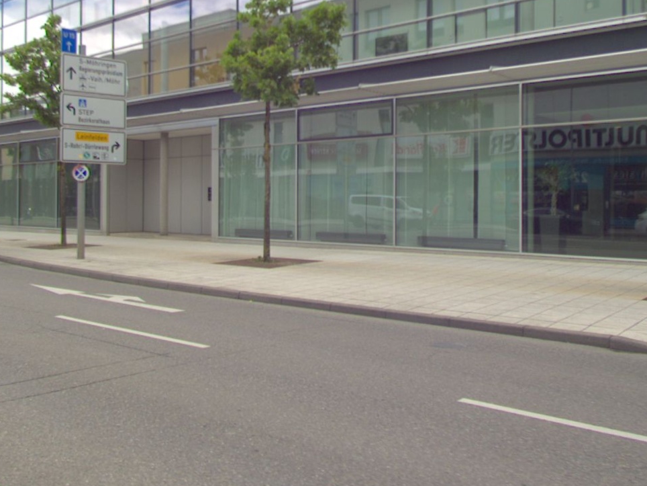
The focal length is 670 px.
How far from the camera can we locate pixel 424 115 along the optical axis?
2206 centimetres

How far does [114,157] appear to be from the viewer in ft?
59.0

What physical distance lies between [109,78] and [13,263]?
5.61 metres

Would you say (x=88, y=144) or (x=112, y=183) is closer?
(x=88, y=144)

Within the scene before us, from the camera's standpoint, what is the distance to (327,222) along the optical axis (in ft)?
68.0

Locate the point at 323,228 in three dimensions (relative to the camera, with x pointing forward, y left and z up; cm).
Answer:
(2081, 3, 44)

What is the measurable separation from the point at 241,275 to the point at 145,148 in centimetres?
1589

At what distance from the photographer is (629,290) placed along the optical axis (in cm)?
1165

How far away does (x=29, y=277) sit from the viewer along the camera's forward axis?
15.8 metres

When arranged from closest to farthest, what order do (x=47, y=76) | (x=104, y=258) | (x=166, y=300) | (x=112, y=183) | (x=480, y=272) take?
1. (x=166, y=300)
2. (x=480, y=272)
3. (x=104, y=258)
4. (x=47, y=76)
5. (x=112, y=183)

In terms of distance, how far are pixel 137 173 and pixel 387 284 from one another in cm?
1838

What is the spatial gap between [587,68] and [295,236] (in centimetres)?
976

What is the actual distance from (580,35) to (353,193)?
24.6 ft

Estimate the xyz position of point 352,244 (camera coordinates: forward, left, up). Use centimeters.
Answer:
(1961, -83, -3)

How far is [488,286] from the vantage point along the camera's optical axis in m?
12.4

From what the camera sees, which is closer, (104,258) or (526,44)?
(526,44)

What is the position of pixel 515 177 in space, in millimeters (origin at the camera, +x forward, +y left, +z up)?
(16936, -4805, 1619)

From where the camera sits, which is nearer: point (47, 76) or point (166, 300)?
point (166, 300)

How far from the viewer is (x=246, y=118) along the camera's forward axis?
2197 centimetres

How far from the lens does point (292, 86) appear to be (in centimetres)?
1586

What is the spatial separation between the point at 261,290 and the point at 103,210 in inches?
673

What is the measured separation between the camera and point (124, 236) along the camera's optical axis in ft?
91.0

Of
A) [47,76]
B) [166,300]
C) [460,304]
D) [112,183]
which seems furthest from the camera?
[112,183]
